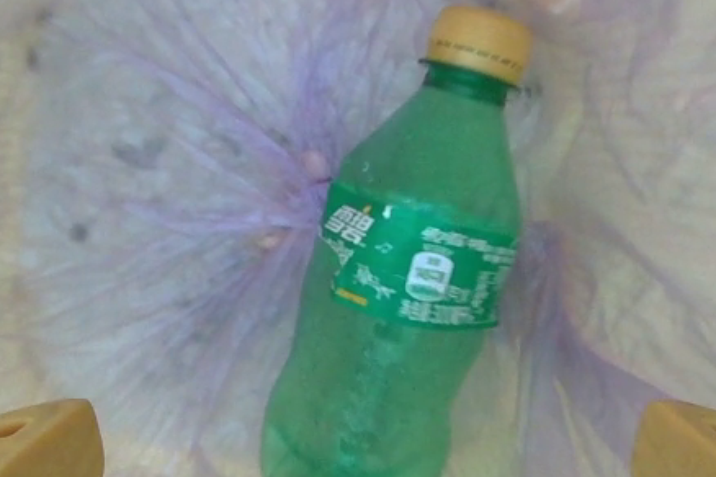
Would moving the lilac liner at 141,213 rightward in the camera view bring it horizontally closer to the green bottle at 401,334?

yes

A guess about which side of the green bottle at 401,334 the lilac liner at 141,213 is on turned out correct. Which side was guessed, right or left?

left

